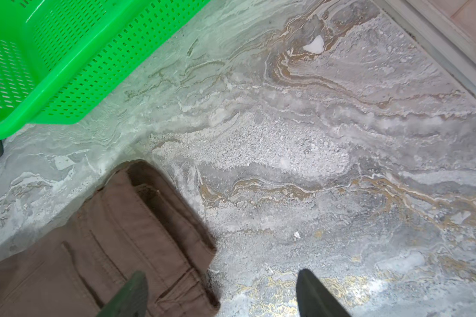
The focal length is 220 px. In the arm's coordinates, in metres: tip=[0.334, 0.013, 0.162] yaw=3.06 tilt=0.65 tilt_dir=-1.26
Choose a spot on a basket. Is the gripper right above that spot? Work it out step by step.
Basket: at (39, 36)
Spot straight below the gripper: (256, 224)
Offset right in the picture ≈ -0.326 m
Offset up in the picture ≈ 0.257 m
Picture right, in the arm's axes = (cos(yaw), sin(yaw)) = (cos(3.06), sin(3.06)) = (-0.997, 0.082)
Picture up, in the arm's axes = (-sin(yaw), cos(yaw)) = (-0.082, -0.997)
Move = offset right * picture right + offset up * picture up = -0.326 * (-0.997, 0.082) + 0.257 * (-0.082, -0.997) = (0.304, -0.283) m
New position = tip + move = (0.334, 0.013) + (0.304, -0.283) = (0.638, -0.270) m
Length of the move = sqrt(0.304^2 + (-0.283)^2) = 0.415 m
Lined up (within 0.02 m)? 0.415 >= 0.02, so no
